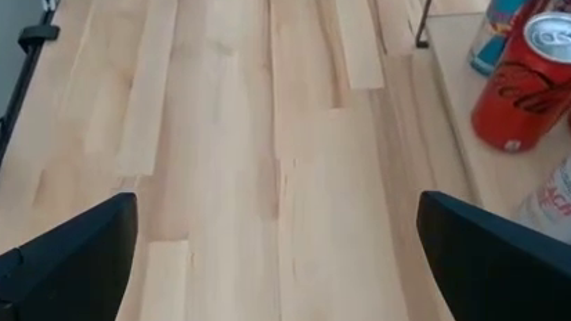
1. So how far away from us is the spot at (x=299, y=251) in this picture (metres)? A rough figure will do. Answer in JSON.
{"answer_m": 0.45}
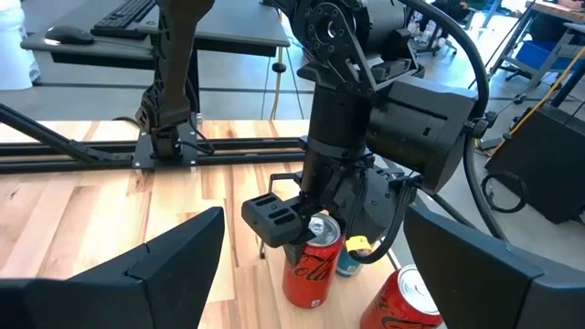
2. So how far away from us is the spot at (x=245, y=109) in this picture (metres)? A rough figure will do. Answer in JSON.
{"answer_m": 2.53}
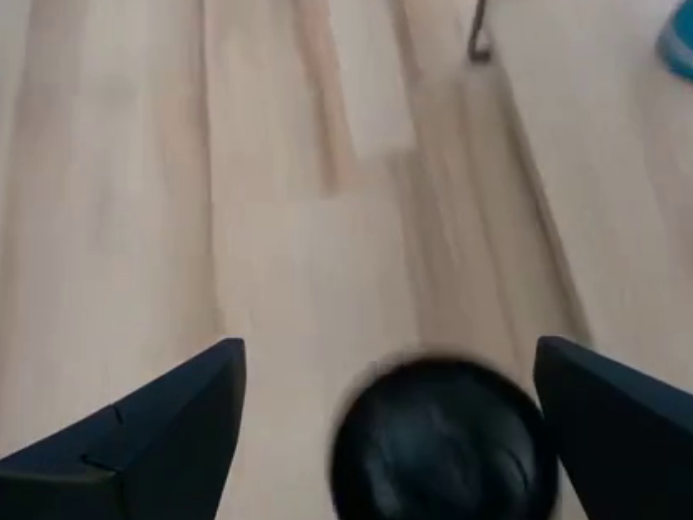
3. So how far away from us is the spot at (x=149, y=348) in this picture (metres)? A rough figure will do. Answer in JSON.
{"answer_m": 0.30}
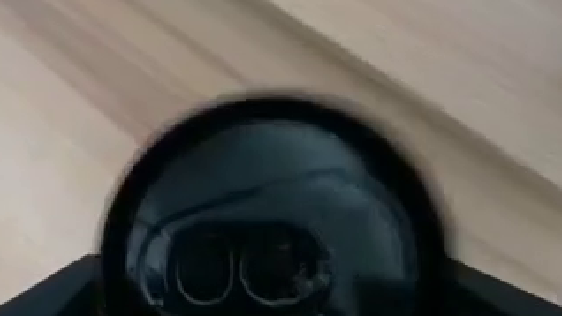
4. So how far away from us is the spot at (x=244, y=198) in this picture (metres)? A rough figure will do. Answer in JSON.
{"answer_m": 0.09}
